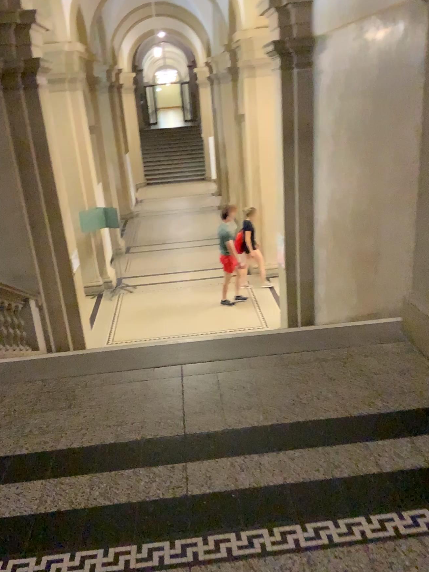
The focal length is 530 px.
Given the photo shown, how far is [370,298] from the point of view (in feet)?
15.6

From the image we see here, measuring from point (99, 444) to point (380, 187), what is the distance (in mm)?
3118

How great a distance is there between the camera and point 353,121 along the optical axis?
4.48 m

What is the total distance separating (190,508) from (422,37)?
3411mm

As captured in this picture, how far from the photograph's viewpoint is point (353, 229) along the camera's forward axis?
15.6 feet

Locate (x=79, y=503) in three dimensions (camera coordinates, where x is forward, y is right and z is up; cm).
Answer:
(212, -55, -88)

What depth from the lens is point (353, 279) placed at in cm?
493

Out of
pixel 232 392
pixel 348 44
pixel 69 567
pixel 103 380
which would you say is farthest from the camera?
pixel 348 44

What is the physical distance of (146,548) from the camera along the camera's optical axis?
6.15 ft

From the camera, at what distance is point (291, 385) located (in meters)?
2.85

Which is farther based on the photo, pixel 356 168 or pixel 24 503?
pixel 356 168

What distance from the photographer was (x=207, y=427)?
2.55 metres

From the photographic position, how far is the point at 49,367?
319 cm

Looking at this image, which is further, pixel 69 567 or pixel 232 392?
pixel 232 392

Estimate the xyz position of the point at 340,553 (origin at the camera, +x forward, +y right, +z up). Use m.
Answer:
(1.79, 0.43, -0.91)

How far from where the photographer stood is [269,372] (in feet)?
9.81

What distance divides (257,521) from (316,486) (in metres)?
0.30

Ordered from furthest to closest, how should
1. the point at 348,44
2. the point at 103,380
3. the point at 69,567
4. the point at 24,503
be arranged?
the point at 348,44 > the point at 103,380 > the point at 24,503 > the point at 69,567

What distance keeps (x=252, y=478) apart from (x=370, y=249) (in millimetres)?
2971

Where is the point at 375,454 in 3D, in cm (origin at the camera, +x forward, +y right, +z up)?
(226, 69, -72)

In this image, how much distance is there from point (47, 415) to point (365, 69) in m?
3.51

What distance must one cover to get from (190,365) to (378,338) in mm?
1172

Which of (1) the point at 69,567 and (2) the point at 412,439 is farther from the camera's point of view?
(2) the point at 412,439
